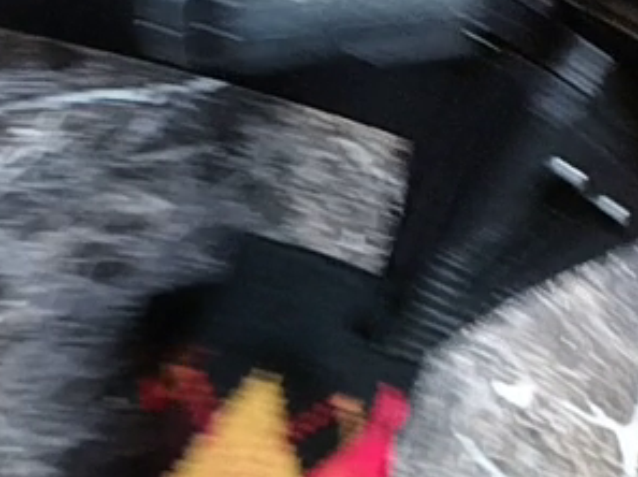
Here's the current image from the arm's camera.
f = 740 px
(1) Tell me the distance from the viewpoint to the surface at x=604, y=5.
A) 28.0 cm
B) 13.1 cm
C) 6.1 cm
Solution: B
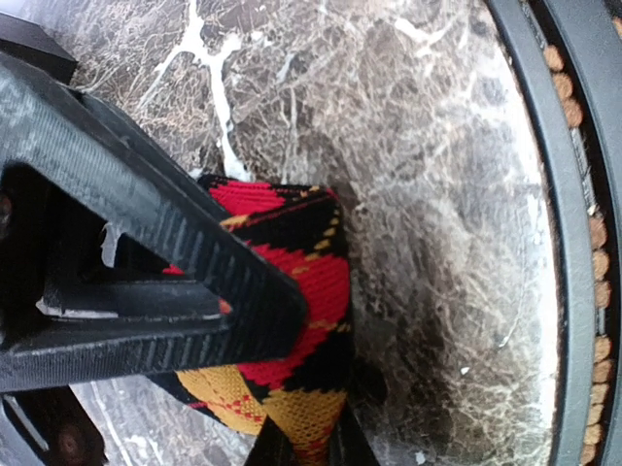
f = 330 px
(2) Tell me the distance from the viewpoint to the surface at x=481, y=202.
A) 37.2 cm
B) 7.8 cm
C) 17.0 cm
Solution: B
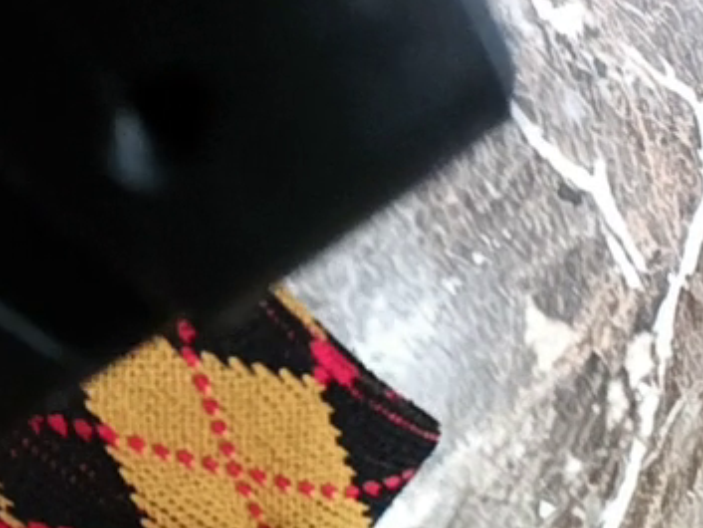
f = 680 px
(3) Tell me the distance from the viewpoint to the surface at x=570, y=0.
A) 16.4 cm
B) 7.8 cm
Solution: A
